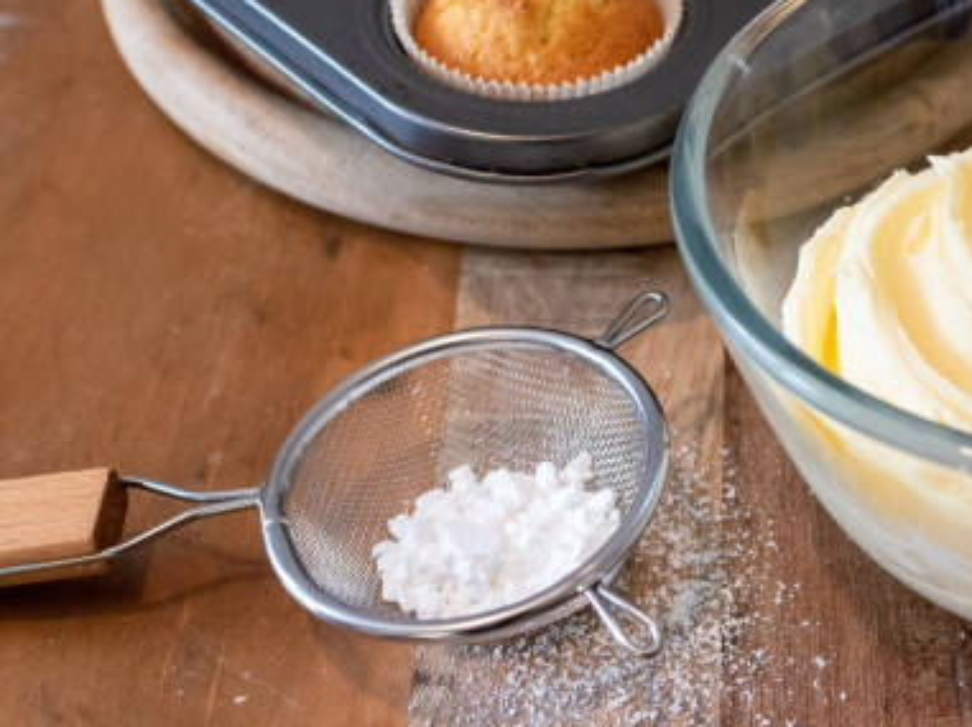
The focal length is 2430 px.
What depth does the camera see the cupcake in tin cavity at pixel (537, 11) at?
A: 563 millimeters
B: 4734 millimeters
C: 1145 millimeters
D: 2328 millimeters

A

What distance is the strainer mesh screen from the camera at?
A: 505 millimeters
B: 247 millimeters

A

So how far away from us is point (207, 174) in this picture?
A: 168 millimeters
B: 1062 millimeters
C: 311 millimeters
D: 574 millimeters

D

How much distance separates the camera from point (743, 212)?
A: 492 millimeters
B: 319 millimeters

A

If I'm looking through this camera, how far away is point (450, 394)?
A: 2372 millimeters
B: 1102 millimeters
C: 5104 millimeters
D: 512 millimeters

D

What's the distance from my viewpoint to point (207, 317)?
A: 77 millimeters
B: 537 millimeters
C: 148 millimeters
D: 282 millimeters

B

